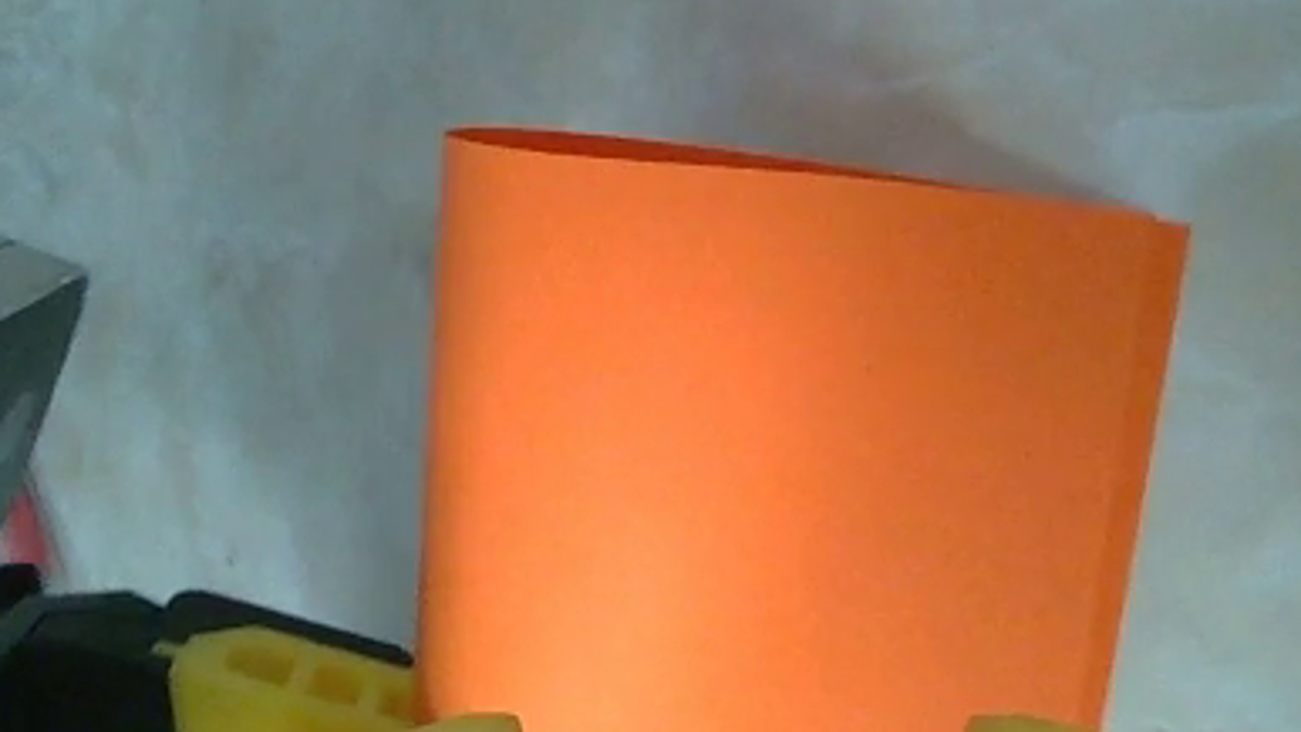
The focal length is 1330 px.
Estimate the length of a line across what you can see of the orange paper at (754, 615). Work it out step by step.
Actual size ≈ 8.8 cm
Edges: (421, 597), (1114, 635)
Apparent size = sqrt((1114 - 421)^2 + (635 - 597)^2) = 694 px
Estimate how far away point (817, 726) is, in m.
0.15
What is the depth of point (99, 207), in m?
0.37
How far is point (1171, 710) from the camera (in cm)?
14.2
